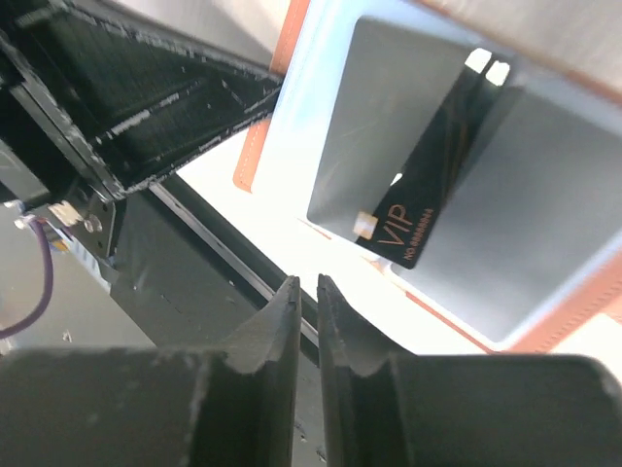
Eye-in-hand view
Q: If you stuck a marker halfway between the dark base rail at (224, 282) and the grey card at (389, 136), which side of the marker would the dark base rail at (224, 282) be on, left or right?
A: left
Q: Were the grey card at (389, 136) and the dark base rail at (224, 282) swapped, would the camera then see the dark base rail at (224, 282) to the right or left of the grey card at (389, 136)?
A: right
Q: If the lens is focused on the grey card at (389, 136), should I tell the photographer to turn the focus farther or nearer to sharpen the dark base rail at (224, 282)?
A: farther
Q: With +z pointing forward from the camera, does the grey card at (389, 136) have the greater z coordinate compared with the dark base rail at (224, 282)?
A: no
